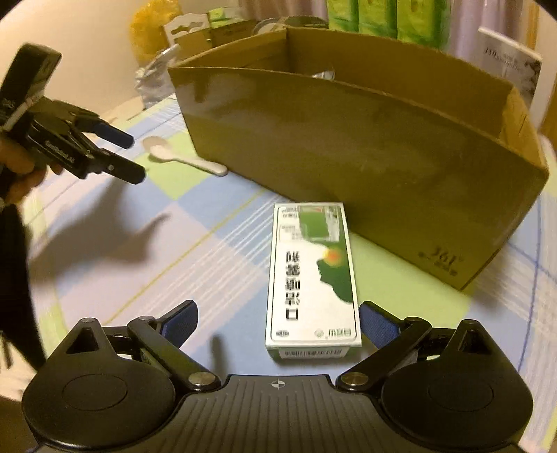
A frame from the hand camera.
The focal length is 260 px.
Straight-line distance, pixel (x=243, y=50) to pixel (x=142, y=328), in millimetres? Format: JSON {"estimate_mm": 337}
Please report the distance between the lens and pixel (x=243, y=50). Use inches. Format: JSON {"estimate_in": 10.7}
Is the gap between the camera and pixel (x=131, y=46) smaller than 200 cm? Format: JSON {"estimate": true}
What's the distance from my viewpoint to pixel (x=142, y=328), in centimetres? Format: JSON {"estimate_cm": 7.9}
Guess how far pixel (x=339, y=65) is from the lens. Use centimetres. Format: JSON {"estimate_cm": 30.0}
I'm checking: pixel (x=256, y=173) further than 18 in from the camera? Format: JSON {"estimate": false}
